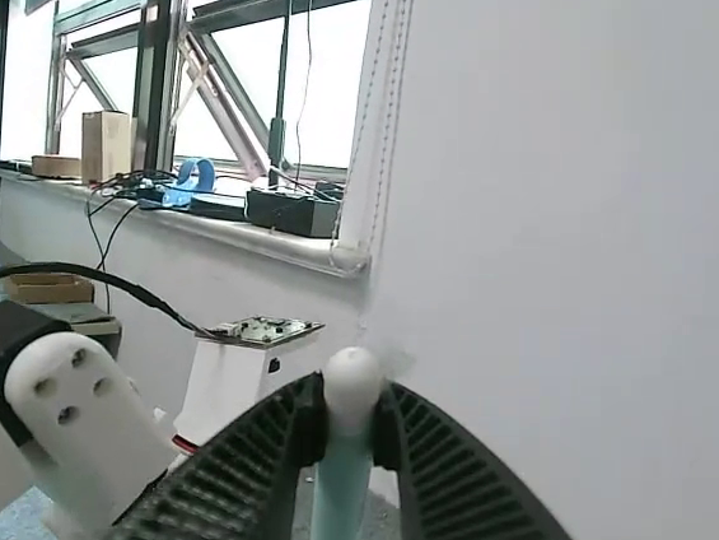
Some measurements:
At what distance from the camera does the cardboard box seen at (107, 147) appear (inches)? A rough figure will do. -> 48 in
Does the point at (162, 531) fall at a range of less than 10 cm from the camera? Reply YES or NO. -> YES
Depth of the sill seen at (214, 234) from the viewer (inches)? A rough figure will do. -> 33 in
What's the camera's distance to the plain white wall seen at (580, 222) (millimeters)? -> 478 mm
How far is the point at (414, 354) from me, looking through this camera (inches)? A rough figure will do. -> 24 in
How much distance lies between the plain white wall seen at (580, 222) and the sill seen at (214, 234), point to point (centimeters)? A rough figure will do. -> 54 cm
